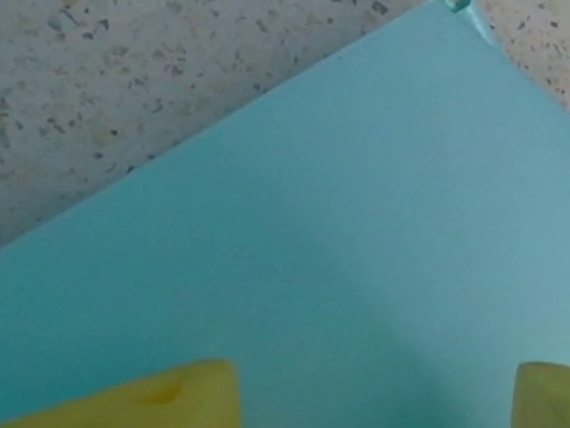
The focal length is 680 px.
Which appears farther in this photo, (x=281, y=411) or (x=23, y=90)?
(x=23, y=90)

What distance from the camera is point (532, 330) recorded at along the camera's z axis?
0.11 m

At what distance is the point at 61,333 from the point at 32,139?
6.1 centimetres

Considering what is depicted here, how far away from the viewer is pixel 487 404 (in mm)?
108

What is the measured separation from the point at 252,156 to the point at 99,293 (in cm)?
3.3

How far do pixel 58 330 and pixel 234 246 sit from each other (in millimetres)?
29

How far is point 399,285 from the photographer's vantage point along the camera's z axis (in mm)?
113

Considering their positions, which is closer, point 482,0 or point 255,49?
point 255,49

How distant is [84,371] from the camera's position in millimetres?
104

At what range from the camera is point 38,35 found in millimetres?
152

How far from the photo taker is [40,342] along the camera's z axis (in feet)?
0.34

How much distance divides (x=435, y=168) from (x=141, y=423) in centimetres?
6.9

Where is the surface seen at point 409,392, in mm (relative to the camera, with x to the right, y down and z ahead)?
(20, 28, 108)

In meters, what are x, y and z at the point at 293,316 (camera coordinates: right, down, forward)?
(0.002, 0.016, 0.110)

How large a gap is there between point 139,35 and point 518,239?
9.8 centimetres

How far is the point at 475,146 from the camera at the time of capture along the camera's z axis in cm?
12.5

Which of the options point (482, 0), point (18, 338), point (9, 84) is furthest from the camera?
point (482, 0)

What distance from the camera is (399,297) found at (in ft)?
0.37

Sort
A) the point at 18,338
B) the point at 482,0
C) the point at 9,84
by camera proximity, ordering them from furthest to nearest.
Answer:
the point at 482,0 > the point at 9,84 > the point at 18,338

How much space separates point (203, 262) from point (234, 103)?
66 mm

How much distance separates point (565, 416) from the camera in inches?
2.86

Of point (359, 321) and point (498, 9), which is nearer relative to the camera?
point (359, 321)

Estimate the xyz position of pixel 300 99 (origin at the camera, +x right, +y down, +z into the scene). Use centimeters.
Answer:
(0.3, -2.2, 12.6)
